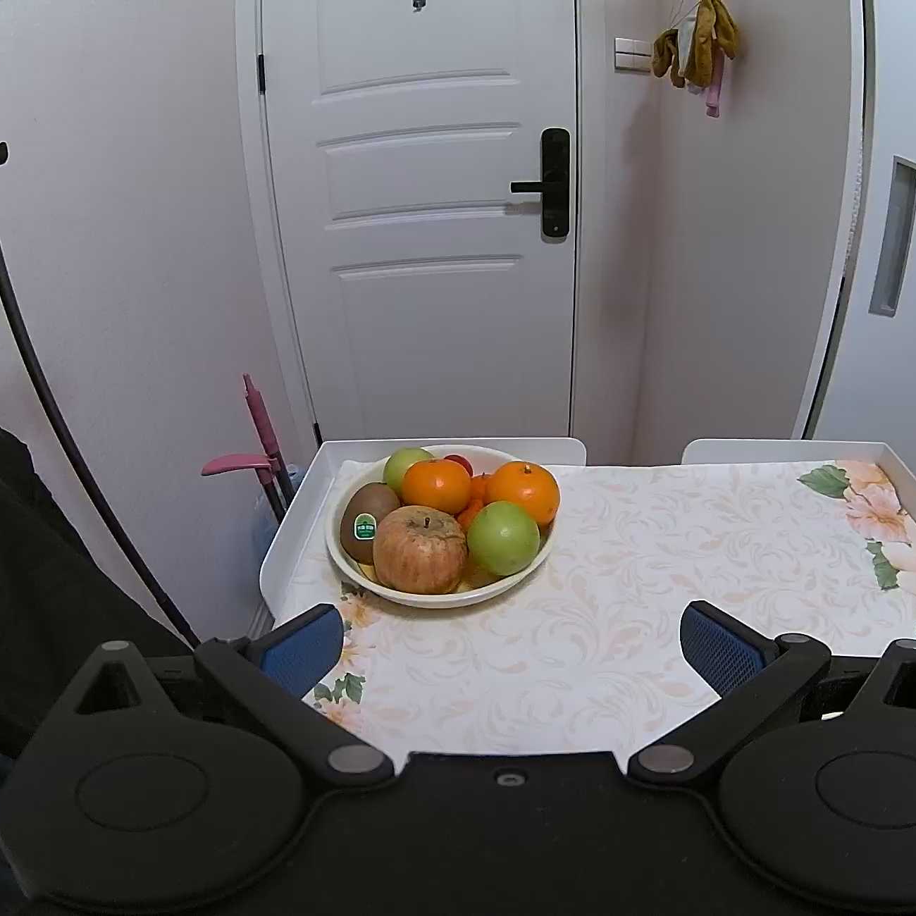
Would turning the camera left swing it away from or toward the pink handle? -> Toward.
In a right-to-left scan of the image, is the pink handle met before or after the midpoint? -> After.
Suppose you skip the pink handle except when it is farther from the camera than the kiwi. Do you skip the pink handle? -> No.
